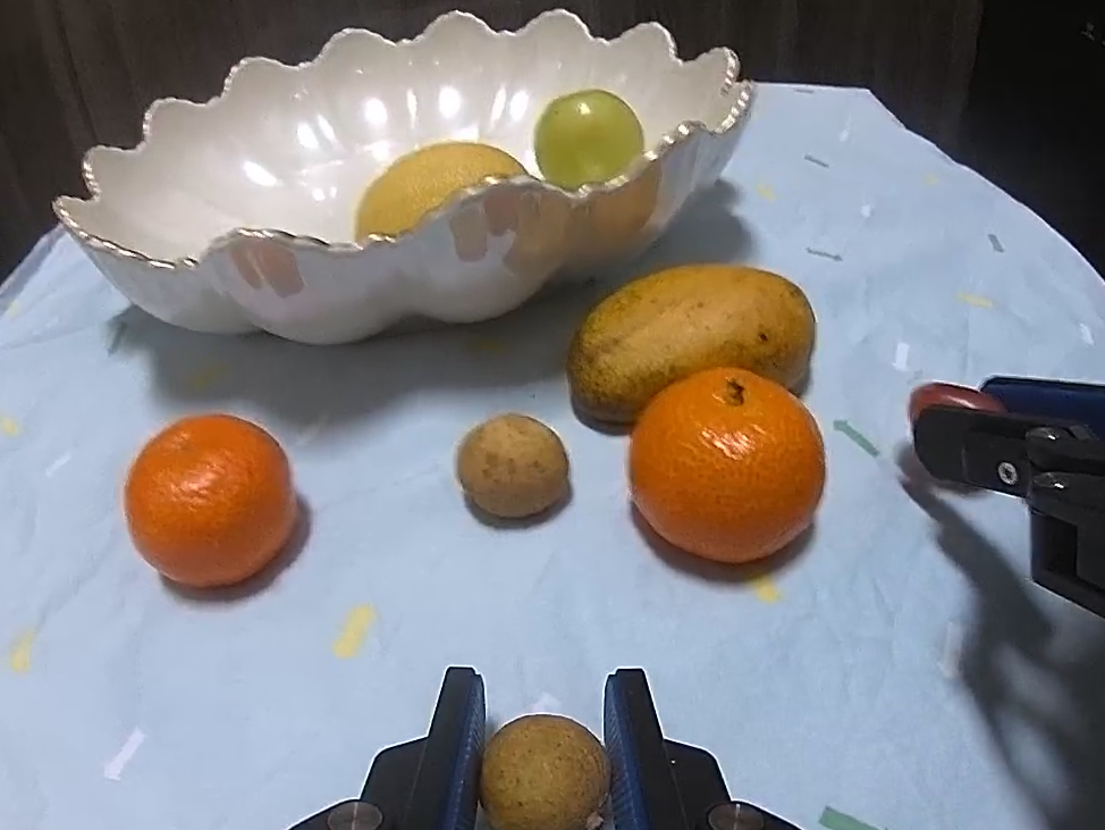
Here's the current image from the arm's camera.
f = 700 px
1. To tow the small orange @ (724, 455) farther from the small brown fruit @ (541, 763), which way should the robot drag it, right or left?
Right.
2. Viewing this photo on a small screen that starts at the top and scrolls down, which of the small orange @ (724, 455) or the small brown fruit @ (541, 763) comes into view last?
The small brown fruit.
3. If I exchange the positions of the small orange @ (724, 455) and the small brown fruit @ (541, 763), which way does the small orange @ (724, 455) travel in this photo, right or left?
Left.
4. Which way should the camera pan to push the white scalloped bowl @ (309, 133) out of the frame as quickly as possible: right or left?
Right.
